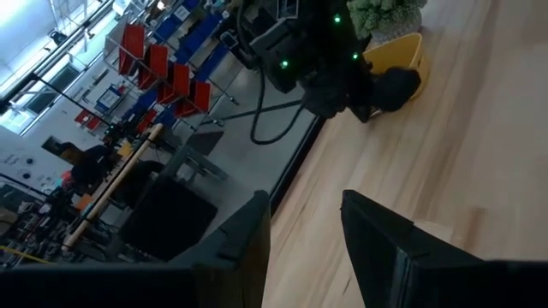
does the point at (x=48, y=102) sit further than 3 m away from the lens yes
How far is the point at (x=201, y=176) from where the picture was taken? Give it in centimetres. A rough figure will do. Approximately 333 cm.
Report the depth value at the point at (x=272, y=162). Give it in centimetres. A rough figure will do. It's about 239 cm away.
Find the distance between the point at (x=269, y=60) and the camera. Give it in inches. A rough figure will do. I'd estimate 13 in.
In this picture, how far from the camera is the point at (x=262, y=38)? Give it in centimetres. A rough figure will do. Maybe 33 cm.
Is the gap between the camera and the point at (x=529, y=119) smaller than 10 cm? no
